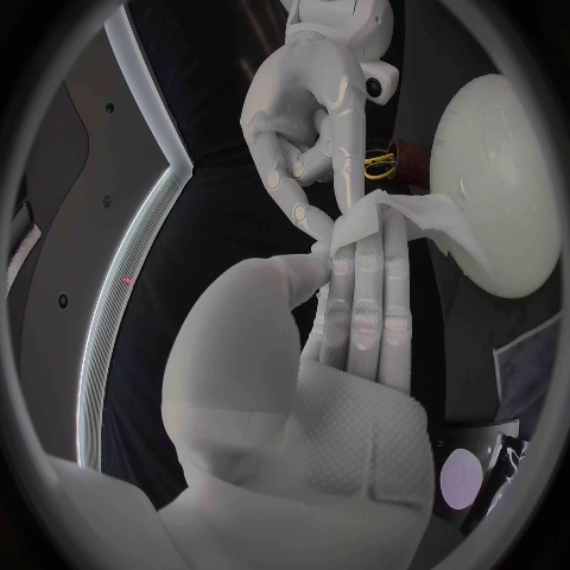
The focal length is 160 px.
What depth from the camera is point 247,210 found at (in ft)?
2.901

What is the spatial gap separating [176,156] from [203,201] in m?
0.543

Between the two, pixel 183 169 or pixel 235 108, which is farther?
pixel 183 169

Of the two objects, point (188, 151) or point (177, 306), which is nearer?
point (177, 306)

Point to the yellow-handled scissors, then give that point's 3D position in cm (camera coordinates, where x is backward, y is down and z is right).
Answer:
[381,164], at (-30.3, -23.1, 22.4)

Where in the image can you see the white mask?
[410,219]

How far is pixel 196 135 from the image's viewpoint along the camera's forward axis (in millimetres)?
1036

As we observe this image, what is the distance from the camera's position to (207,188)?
110.1 centimetres

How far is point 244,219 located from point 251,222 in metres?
0.060

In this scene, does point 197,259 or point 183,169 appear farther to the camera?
point 183,169

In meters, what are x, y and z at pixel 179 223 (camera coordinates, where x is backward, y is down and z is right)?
(-1.034, -0.377, -0.811)

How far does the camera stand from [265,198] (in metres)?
0.884

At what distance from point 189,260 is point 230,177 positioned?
23.07 inches

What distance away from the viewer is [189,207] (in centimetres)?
107.4

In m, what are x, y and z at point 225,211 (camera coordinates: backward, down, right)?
(-0.934, -0.373, -0.390)

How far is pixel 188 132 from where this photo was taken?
1011mm

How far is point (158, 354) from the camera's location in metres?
0.705

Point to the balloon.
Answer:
[499, 178]

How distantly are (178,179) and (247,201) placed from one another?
0.853 meters

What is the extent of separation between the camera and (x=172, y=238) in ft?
3.275
